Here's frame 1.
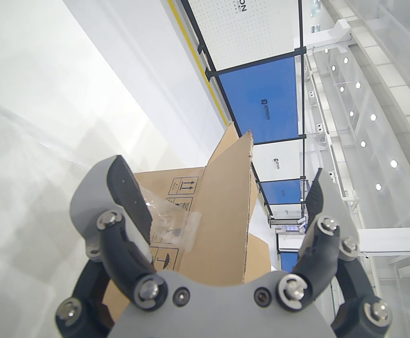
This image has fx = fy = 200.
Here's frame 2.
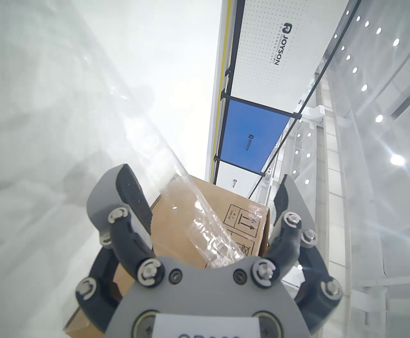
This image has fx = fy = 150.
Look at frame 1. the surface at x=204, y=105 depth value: 224.6 cm
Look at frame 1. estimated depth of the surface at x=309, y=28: 776.1 cm
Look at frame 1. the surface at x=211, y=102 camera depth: 246.1 cm
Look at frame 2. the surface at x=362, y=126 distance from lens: 706.8 cm
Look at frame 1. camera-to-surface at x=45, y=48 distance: 26.5 cm
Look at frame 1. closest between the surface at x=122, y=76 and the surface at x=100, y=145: the surface at x=100, y=145
